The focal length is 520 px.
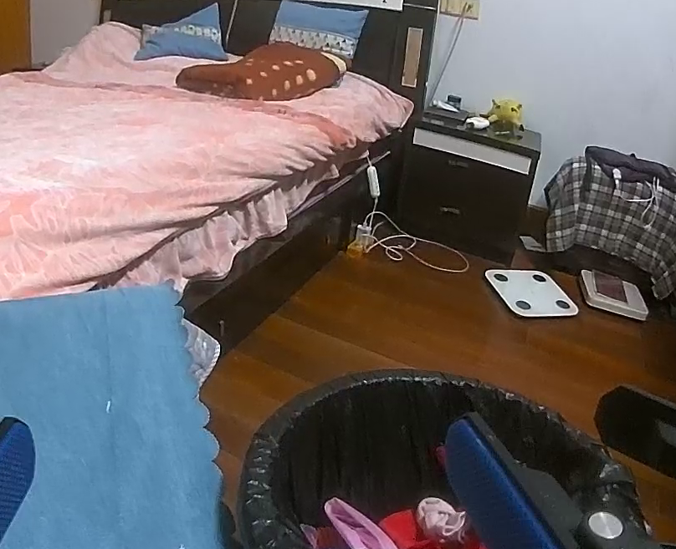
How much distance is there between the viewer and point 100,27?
2.298 meters

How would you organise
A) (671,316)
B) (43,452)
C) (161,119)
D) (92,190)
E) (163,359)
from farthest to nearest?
1. (671,316)
2. (161,119)
3. (92,190)
4. (163,359)
5. (43,452)

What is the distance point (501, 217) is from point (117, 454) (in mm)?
1729

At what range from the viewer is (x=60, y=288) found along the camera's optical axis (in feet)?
2.276

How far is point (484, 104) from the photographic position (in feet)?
6.719

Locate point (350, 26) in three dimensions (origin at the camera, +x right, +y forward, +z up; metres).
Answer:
(0.089, 1.976, 1.032)

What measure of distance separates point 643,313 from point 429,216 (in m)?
0.929

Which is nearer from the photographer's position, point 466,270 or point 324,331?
point 324,331

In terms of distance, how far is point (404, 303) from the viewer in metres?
1.604

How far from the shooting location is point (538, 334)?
154.1cm

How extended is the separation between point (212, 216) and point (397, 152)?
1.100m

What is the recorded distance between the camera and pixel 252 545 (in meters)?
0.291

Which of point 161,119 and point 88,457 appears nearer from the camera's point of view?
point 88,457

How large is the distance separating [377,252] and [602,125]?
1113 mm

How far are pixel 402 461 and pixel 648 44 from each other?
2.048 metres

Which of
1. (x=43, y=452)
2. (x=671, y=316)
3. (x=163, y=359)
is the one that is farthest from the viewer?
(x=671, y=316)

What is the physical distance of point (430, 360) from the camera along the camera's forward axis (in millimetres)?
1369

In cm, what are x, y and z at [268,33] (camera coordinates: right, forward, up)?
(-27.8, 213.8, 109.4)

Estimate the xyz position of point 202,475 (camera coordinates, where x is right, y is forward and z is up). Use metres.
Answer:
(-0.103, 0.375, -0.161)

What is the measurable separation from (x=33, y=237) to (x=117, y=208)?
0.171 metres

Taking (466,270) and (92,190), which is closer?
(92,190)

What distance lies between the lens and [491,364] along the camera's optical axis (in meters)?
1.384

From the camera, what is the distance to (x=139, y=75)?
188.5 centimetres
